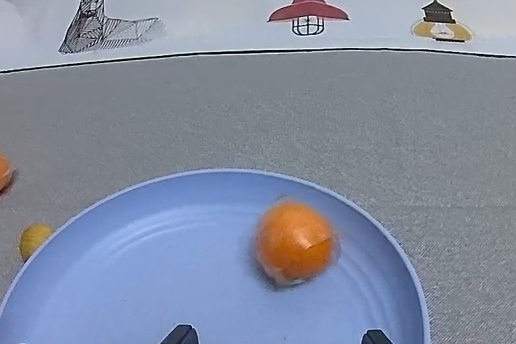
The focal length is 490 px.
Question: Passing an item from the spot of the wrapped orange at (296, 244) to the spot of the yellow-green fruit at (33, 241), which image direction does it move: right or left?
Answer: left

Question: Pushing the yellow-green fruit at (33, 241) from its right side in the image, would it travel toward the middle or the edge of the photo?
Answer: the edge

